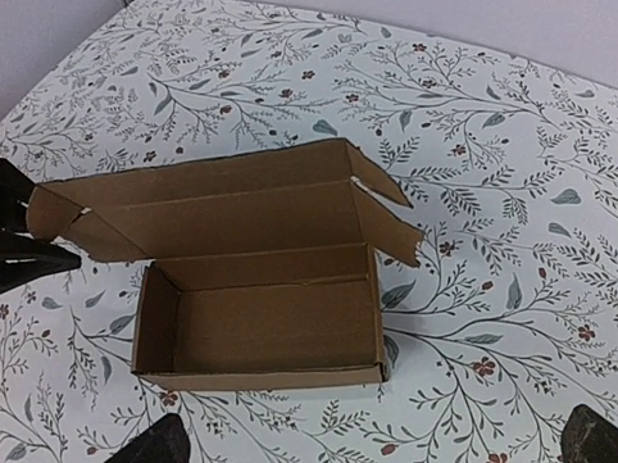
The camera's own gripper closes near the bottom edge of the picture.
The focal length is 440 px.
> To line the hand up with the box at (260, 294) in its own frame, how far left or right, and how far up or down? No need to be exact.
left 9 centimetres, then down 12 centimetres
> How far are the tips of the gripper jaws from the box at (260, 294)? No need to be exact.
28 centimetres
